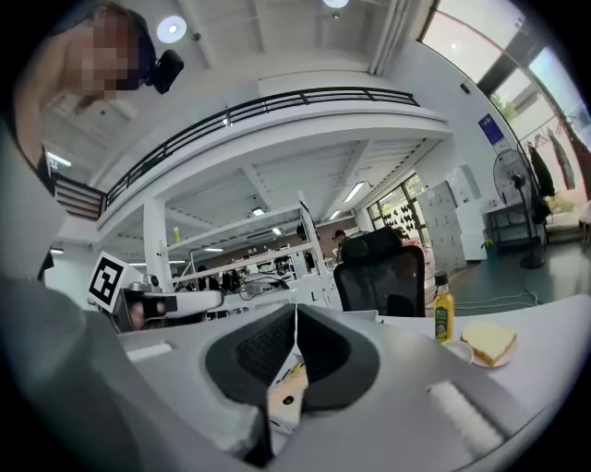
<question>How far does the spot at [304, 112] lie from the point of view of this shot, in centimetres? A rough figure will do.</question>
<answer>131 centimetres.</answer>
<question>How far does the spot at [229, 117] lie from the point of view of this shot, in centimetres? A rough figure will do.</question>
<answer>148 centimetres.</answer>
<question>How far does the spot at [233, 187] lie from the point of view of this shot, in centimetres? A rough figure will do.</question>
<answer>242 centimetres.</answer>
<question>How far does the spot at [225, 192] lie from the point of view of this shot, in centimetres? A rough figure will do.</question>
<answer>246 centimetres.</answer>
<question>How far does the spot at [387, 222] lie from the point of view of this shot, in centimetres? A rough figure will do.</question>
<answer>461 centimetres.</answer>
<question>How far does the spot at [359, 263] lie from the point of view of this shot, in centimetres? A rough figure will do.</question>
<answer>76 centimetres.</answer>
